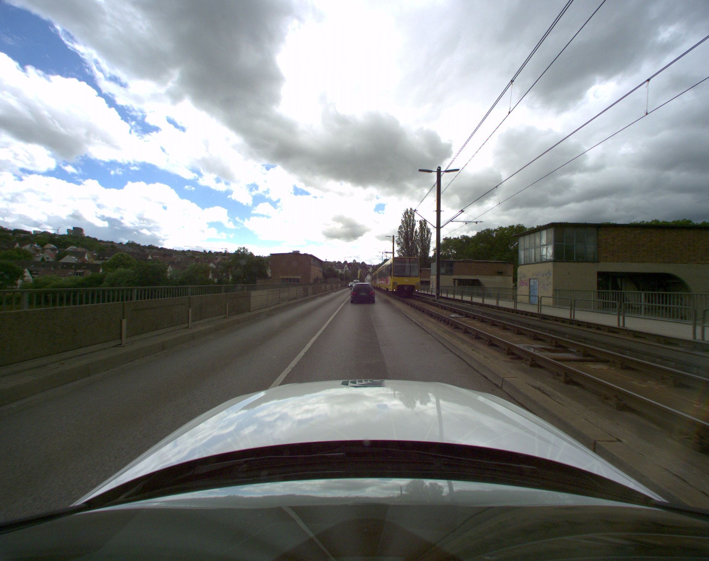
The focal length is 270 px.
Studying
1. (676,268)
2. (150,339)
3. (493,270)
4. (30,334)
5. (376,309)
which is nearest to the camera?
(30,334)

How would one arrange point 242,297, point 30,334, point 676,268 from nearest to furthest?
1. point 30,334
2. point 242,297
3. point 676,268

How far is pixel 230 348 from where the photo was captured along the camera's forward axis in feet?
20.5

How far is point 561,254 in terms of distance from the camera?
17.3m

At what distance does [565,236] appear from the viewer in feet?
56.8

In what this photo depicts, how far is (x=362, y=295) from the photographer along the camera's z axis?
1811 centimetres

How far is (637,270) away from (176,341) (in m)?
24.9

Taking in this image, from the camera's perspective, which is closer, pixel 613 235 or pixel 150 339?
pixel 150 339

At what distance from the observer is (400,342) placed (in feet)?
22.0

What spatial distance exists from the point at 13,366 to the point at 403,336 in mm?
7253

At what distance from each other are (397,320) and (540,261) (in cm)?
1405

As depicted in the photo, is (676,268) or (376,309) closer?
(376,309)

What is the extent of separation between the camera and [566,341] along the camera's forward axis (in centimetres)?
591

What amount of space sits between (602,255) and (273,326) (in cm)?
2059

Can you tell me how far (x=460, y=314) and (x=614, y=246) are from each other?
13.5m

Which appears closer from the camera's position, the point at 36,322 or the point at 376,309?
the point at 36,322

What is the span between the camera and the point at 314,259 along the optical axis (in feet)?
258

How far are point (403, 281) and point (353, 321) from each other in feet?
44.5

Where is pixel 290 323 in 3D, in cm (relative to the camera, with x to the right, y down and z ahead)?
(-265, 167, 1016)

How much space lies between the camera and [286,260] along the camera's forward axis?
239 feet

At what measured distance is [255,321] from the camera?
10548mm

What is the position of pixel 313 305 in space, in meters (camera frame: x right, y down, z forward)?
(-3.15, 1.76, 18.12)

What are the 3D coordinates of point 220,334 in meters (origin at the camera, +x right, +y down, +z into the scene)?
(-4.25, 1.67, 8.14)
